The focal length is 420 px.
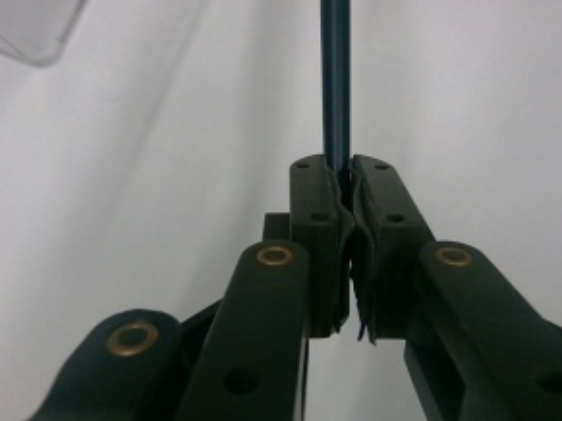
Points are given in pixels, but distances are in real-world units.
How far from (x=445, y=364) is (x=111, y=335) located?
54 mm

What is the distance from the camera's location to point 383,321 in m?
0.084

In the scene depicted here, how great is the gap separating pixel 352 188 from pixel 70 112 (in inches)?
4.79

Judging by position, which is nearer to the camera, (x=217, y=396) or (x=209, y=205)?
(x=217, y=396)

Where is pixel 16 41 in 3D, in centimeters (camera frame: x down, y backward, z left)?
(-6.7, -17.1, 10.4)

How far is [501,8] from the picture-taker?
0.561ft

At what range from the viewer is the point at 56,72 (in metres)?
0.173

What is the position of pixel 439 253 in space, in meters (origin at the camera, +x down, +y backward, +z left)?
(0.008, -0.074, -0.029)

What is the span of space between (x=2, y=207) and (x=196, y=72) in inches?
3.54

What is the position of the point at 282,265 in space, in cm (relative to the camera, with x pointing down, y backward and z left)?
(1.0, -7.4, 0.0)

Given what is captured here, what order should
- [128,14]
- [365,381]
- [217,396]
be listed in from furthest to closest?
[128,14] > [365,381] > [217,396]

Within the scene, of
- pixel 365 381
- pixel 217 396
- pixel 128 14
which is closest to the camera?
pixel 217 396

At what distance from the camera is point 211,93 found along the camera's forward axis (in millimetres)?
170

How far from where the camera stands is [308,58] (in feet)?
0.559

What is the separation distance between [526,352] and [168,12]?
0.579ft

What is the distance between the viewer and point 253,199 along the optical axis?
0.535 feet

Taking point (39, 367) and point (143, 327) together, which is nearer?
point (143, 327)

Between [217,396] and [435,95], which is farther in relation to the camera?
[435,95]

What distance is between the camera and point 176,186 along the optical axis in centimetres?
16.5

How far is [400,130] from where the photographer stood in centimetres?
16.5

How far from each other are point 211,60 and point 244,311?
134 millimetres

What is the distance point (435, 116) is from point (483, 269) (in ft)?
0.362

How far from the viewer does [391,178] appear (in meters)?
0.103
